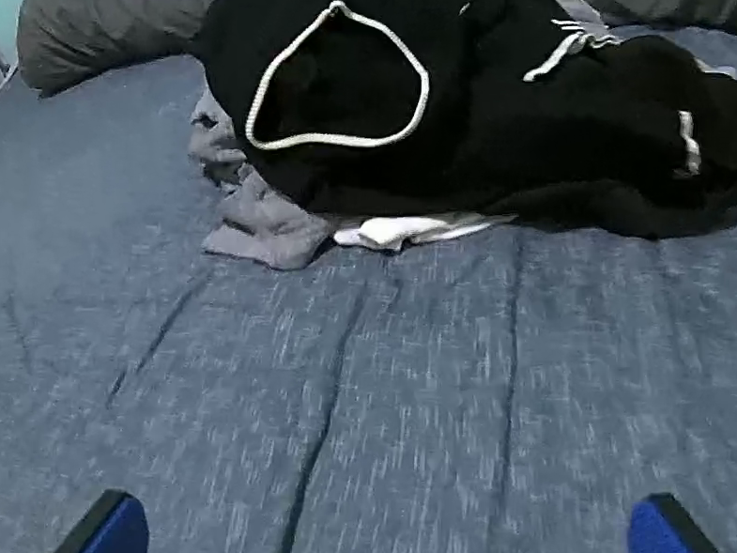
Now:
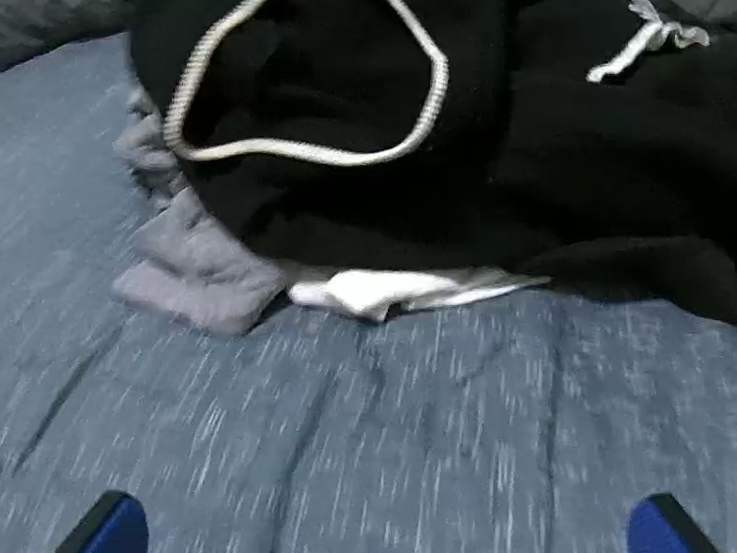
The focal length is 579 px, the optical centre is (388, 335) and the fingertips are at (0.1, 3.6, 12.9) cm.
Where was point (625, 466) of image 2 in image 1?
[564, 326]
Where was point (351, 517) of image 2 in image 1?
[385, 364]
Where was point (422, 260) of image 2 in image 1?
[422, 208]
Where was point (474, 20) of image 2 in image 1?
[444, 45]
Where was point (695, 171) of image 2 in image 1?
[604, 133]
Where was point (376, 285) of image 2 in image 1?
[393, 227]
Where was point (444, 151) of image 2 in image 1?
[430, 133]
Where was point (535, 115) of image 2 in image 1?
[488, 106]
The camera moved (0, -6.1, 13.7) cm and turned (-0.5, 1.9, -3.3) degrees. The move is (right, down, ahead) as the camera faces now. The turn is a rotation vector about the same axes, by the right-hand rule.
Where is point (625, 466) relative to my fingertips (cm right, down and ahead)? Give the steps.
Match in image 1: (564, 326)
Lens distortion: too large to triangulate
Estimated depth ~ 23.5 cm
Right of the camera ~ 10.4 cm
Down from the camera ~ 5.8 cm
Offset = (right, down, depth) - fingertips = (10.4, 5.8, 23.5) - (0.1, 3.6, 12.9) = (10.3, 2.2, 10.6) cm
Between the fingers? no
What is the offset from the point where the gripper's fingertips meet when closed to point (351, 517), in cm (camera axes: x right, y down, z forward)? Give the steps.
Match in image 1: (385, 364)
Lens distortion: small
With the camera's turn undone = (385, 364) rotated by (0.5, -1.9, 3.3) degrees = (364, 358)
Disparity in y = 358 - 517 = -159 px
Pixels from centre = 358 - 335 = 23 px
Depth = (focal length * move down - pixels from centre * move ahead) / disparity = (579 * (-6.1) - 23 * 13.7) / (-159) = (-3531.9 - 315.1) / (-159) = -3847 / (-159) = 24.2 cm
Right of the camera ~ -1.6 cm
Down from the camera ~ 7.9 cm
Offset = (right, down, depth) - fingertips = (-1.6, 7.9, 24.2) - (0.1, 3.6, 12.9) = (-1.7, 4.3, 11.3) cm
Between the fingers? no
